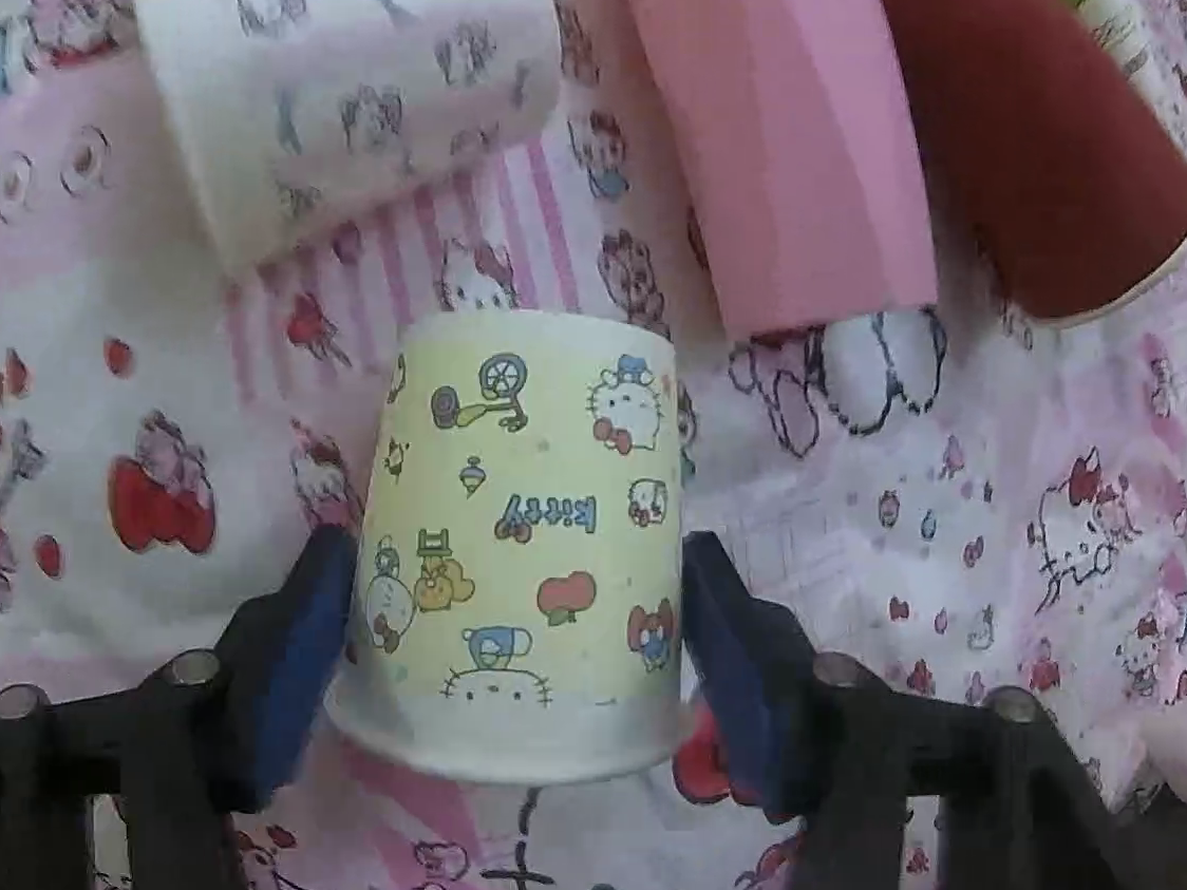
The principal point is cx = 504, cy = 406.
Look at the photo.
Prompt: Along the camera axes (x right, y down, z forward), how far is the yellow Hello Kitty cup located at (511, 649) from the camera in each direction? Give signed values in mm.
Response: (0, 39, 88)

